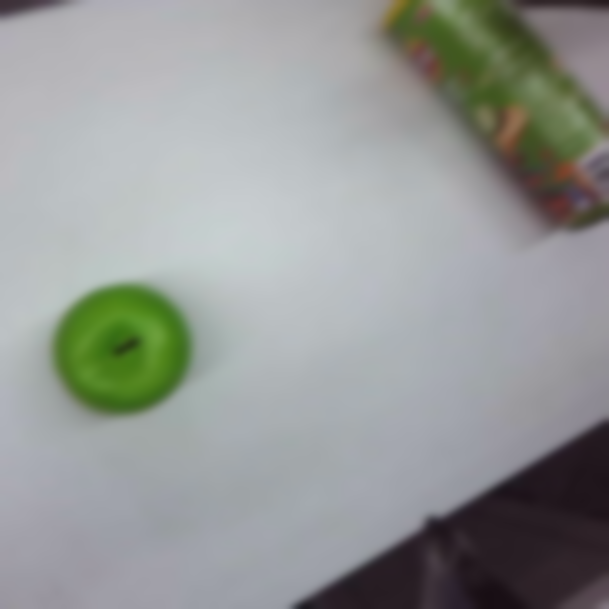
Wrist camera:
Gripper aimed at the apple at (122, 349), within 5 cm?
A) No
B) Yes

A)

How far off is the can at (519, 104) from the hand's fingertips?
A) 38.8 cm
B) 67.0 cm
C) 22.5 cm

A)

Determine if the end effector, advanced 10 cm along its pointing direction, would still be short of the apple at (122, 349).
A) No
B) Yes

B)

